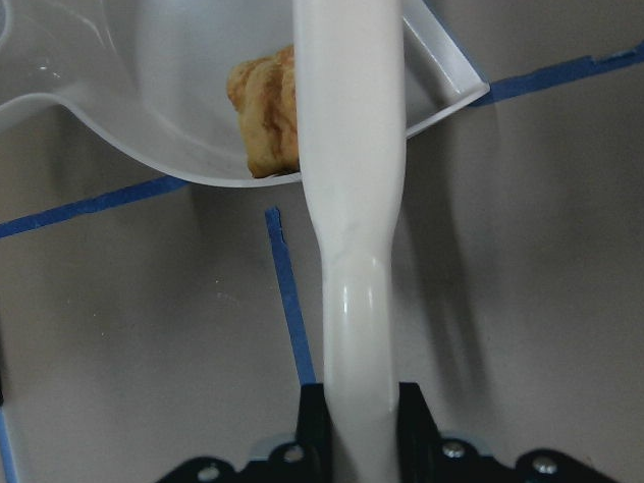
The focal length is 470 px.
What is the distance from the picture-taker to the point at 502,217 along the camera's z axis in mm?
246

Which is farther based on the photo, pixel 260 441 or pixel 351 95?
pixel 260 441

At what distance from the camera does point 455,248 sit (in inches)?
9.97

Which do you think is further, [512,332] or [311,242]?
[311,242]

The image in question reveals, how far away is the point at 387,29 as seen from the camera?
17.2cm

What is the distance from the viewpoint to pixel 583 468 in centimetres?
10.3

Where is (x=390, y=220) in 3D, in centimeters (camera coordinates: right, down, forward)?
(2.4, -0.7, 16.6)

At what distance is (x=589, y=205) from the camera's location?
0.771 ft

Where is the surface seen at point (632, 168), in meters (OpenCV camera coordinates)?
(0.151, -0.035, 0.229)

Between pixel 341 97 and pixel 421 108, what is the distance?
3.91 inches

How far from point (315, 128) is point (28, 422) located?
1.043 ft

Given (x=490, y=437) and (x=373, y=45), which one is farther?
(x=490, y=437)

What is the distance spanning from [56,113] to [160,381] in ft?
0.63

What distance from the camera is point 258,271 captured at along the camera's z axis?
11.21 inches

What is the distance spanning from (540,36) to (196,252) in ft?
0.74

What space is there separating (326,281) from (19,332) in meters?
0.28

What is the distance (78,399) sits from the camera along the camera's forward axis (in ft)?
1.07

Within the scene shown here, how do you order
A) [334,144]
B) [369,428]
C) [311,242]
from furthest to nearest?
[311,242]
[334,144]
[369,428]

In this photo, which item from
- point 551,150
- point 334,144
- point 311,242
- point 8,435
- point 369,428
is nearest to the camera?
point 369,428

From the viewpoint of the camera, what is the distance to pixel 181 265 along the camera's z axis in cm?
29.9

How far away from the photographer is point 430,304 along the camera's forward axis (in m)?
0.26

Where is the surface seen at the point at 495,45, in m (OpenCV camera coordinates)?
(0.089, -0.100, 0.242)

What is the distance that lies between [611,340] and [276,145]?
0.631 feet
